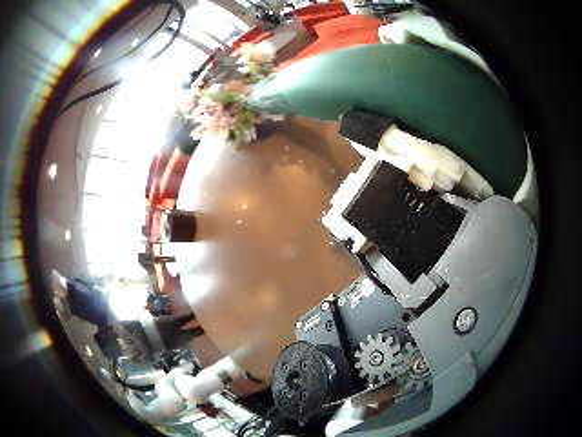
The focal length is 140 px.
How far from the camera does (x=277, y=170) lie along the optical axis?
268 millimetres

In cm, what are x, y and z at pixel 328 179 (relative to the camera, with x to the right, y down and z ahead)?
(6.8, -5.8, 21.4)

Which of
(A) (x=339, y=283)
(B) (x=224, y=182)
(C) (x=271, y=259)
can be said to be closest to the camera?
(A) (x=339, y=283)

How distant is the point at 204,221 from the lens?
15.70 inches

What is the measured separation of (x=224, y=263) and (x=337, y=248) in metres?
0.29

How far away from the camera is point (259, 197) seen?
0.29 metres

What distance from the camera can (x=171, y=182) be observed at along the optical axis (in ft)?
4.09

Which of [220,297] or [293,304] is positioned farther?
[220,297]

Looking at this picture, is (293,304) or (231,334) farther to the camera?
(231,334)

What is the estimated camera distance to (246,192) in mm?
308

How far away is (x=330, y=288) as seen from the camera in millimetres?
198

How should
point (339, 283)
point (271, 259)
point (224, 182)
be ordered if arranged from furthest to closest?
point (224, 182)
point (271, 259)
point (339, 283)

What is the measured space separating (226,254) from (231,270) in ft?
0.15

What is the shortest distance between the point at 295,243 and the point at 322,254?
0.168ft

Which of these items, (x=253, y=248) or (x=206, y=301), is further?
(x=206, y=301)

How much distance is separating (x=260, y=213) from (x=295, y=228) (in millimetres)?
84

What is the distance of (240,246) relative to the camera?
0.30 metres

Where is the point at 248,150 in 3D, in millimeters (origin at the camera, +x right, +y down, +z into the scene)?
(-97, -164, 320)

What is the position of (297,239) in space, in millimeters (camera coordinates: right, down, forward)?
(19, 42, 235)

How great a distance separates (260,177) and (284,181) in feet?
0.21

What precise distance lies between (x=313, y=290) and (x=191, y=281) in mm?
495

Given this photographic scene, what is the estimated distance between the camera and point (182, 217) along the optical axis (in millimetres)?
393

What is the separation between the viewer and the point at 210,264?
14.55 inches
